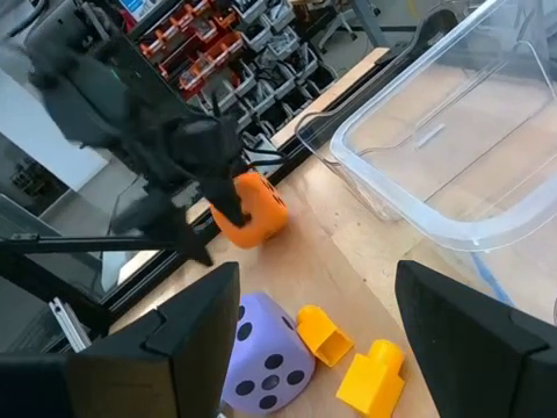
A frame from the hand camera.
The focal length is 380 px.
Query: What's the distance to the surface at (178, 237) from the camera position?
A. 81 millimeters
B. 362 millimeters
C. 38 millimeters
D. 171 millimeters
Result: B
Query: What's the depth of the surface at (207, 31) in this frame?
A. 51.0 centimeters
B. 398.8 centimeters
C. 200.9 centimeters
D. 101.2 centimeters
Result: C
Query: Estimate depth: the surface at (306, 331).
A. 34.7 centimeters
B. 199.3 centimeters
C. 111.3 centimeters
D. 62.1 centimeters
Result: A
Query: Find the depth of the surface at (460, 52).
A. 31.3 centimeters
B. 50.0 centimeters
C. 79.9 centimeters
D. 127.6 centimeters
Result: A
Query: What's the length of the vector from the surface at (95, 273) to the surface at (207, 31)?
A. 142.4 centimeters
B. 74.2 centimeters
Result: A
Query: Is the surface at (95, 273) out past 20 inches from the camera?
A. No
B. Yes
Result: B
